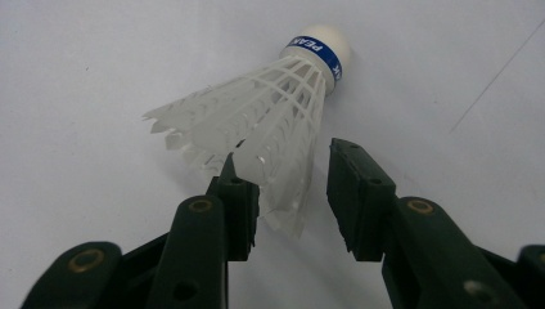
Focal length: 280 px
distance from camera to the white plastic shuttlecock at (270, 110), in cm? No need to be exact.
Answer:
Roughly 8 cm from the viewpoint.
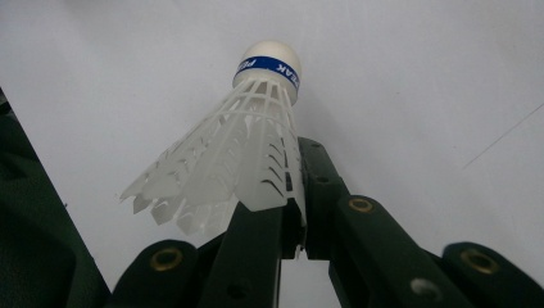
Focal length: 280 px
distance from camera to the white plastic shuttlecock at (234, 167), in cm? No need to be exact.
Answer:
Roughly 8 cm from the viewpoint.
